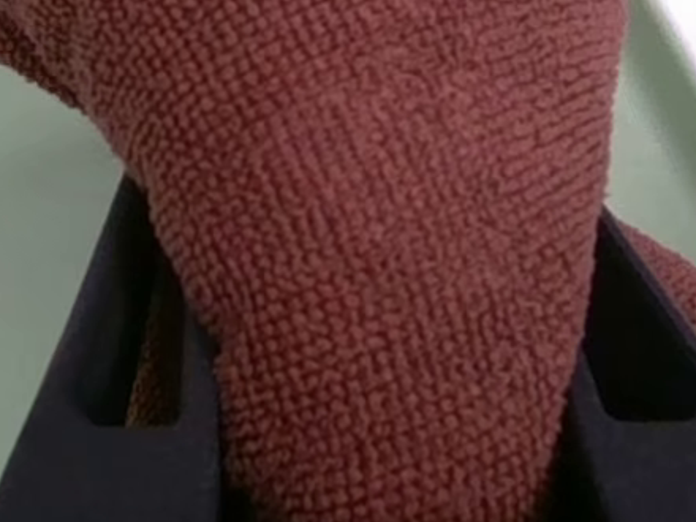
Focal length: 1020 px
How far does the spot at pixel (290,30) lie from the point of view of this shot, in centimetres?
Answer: 7.6 centimetres
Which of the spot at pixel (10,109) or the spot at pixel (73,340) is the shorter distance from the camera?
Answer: the spot at pixel (73,340)
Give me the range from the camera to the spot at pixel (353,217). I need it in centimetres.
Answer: 7.5 centimetres
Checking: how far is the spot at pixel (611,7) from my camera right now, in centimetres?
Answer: 8.9 centimetres
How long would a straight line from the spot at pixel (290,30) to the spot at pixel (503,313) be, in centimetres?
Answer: 2.7 centimetres
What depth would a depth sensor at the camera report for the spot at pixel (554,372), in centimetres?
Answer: 8.1 centimetres
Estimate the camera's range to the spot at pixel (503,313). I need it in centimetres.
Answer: 7.8 centimetres
